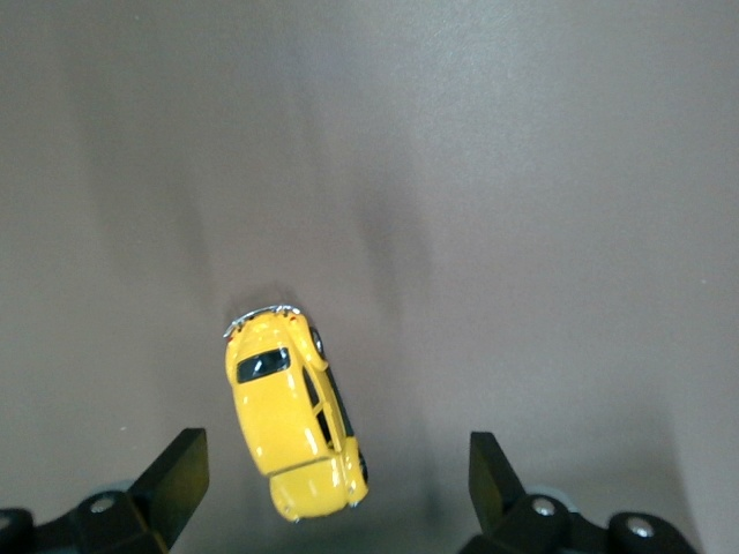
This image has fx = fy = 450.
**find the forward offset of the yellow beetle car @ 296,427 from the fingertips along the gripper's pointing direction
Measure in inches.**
1.5 in

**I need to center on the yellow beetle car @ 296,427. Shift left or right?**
left

